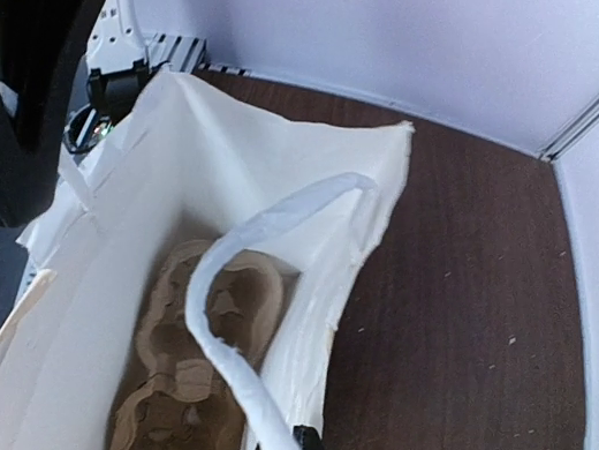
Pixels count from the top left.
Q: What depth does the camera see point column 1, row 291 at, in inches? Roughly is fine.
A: It's 15 inches away.
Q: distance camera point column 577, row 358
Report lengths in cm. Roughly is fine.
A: It's about 50 centimeters away.
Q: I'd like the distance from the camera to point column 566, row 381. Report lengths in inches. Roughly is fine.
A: 19 inches or so.
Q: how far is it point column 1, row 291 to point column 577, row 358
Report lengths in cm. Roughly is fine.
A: Around 84 centimeters, point to point.
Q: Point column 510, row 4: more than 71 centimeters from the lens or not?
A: no
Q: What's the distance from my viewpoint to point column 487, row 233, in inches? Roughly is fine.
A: Depth: 22 inches.
